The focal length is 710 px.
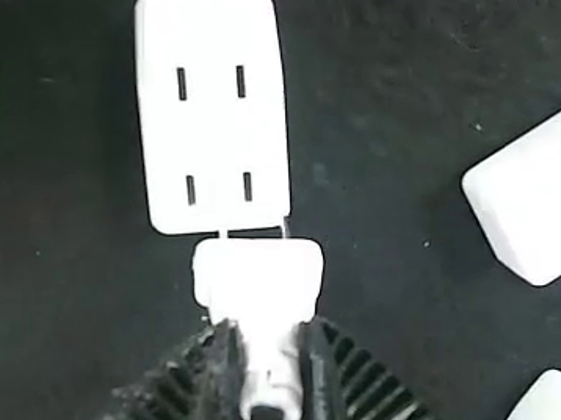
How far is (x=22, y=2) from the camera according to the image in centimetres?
15.5

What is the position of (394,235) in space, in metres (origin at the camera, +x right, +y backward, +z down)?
(0.029, -0.183, 0.007)

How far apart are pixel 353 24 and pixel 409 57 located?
0.051 ft

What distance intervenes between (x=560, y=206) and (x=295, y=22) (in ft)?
0.24

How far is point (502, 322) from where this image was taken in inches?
7.72

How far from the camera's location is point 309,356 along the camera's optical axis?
0.396 ft

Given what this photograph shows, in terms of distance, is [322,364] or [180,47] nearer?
[322,364]

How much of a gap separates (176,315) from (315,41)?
0.08 meters

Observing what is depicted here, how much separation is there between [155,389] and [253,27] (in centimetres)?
7.5

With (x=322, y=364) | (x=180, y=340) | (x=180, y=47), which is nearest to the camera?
(x=322, y=364)

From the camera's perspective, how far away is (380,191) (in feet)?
0.58

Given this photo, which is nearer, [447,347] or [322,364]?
[322,364]

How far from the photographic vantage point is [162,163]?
5.93 inches

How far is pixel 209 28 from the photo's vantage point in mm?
145

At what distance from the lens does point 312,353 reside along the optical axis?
120mm

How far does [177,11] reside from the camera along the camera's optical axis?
0.14 meters

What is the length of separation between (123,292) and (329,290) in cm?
5.3

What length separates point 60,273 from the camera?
176mm

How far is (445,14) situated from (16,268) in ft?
0.39

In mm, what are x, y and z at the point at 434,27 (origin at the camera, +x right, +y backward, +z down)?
(36, -166, -42)

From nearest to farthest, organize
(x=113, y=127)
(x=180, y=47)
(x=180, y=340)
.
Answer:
(x=180, y=47)
(x=113, y=127)
(x=180, y=340)

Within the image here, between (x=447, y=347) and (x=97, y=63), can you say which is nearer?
(x=97, y=63)

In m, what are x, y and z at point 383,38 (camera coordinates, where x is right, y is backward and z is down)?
(0.024, -0.166, -0.039)
